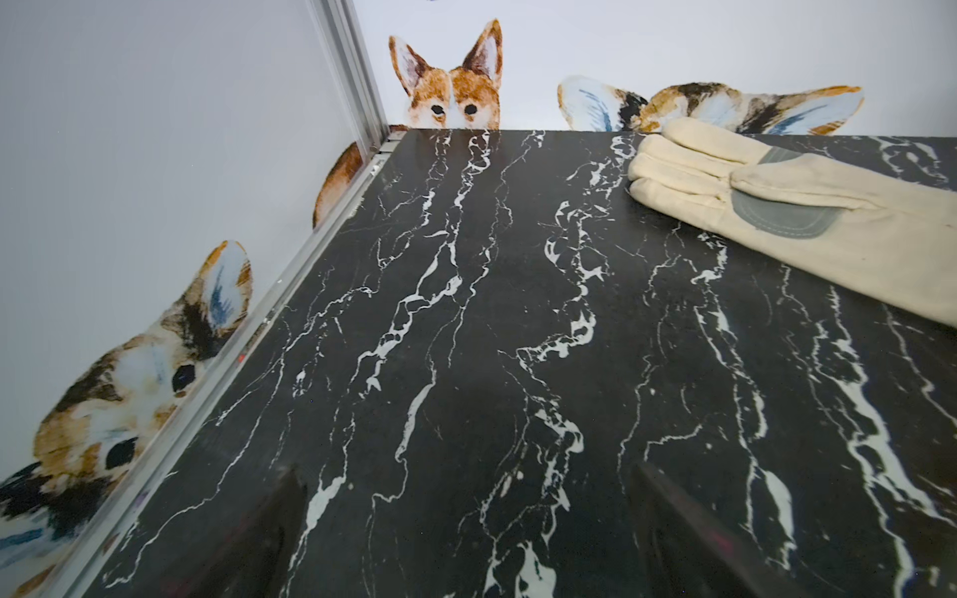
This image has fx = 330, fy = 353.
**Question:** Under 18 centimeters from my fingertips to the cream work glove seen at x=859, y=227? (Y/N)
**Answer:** N

